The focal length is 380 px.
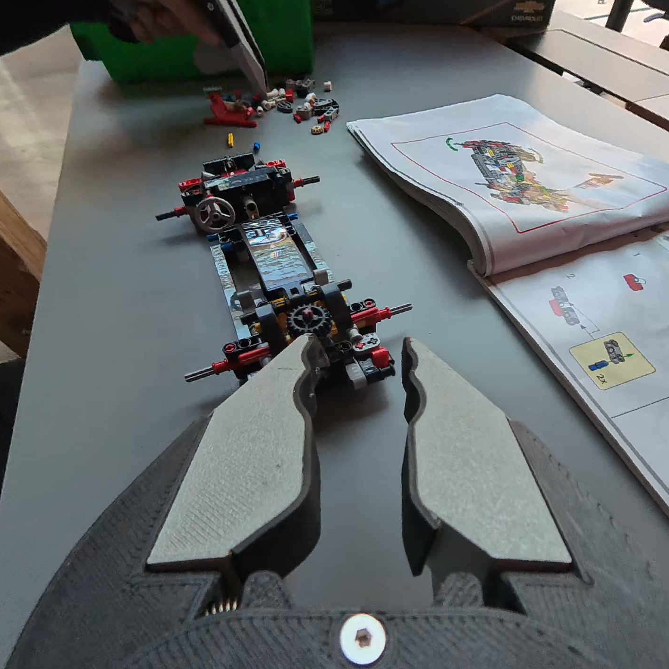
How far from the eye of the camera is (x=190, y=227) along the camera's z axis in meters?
0.33

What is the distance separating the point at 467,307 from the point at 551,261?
0.247 feet

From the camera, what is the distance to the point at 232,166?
1.097 feet

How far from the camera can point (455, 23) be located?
2.138ft

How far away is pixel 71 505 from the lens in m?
0.18

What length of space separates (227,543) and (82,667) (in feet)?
0.07

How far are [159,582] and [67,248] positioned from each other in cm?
34.1

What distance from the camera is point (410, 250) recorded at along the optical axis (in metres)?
0.29

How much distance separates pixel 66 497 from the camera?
0.19m

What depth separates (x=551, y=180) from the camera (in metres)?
0.31

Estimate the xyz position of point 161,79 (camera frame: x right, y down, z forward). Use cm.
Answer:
(-22.3, -33.0, 56.4)

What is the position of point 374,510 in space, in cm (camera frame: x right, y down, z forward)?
(1.9, 8.2, 16.7)

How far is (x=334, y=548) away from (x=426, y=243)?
224mm

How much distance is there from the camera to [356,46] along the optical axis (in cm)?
61.5

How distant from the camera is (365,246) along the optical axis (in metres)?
0.30

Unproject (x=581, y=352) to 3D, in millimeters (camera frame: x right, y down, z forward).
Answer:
(143, 11, 209)

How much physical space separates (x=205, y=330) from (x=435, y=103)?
39.0 centimetres
